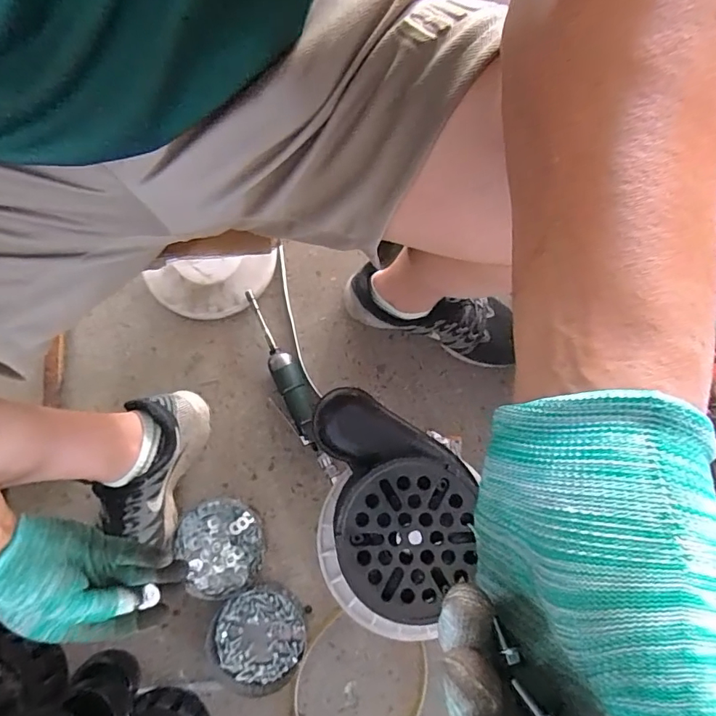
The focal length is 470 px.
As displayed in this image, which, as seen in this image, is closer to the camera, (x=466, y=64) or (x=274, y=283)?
(x=466, y=64)

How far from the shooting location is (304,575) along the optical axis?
69.0 centimetres

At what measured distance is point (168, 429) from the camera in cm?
62.1

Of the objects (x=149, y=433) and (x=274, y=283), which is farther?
(x=274, y=283)

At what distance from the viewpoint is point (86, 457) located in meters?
0.53

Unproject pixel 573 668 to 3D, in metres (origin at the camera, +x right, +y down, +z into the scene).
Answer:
(0.072, 0.104, 0.158)

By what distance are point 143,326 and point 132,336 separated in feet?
0.07

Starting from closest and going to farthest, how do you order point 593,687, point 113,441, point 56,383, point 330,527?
point 593,687 → point 330,527 → point 113,441 → point 56,383

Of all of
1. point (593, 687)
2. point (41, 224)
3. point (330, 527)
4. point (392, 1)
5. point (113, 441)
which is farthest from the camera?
point (113, 441)

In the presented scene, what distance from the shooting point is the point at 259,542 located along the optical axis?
0.67 metres

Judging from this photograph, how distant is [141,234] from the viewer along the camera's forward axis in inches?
16.42

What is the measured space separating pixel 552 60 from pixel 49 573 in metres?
0.49

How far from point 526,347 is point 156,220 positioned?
1.118 feet

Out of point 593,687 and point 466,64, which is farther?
point 466,64

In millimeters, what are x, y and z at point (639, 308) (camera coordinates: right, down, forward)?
(94, -16, 157)

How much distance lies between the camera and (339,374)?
735 mm

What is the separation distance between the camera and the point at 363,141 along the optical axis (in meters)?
0.34

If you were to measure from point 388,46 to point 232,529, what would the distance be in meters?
0.61

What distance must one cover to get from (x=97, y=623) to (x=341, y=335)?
470 millimetres

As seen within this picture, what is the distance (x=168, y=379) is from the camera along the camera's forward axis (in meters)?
0.73

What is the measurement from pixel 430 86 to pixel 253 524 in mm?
587

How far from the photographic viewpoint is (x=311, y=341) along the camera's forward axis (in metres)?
0.74

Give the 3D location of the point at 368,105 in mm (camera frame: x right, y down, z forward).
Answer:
(7, -174, 324)
